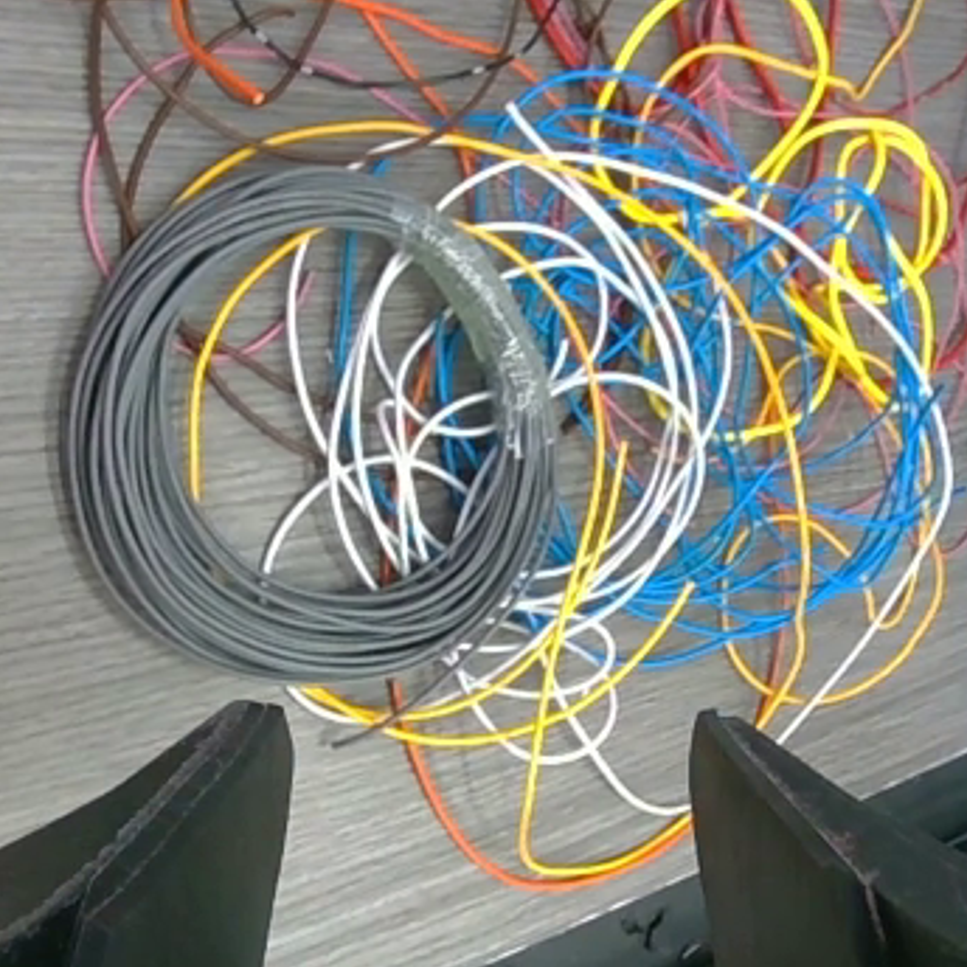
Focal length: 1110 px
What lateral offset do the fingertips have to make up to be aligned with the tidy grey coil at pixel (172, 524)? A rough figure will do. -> Close to 7 centimeters to the left.
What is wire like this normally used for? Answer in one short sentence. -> It is normally used to carry electricity or signals between electrical parts.
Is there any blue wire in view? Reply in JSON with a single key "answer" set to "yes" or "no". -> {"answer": "yes"}
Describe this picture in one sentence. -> A neat grey coil of wire and a loose tangle of colourful wires lie on a grey wood-grain surface, with two dark gripper fingers at the bottom edge.
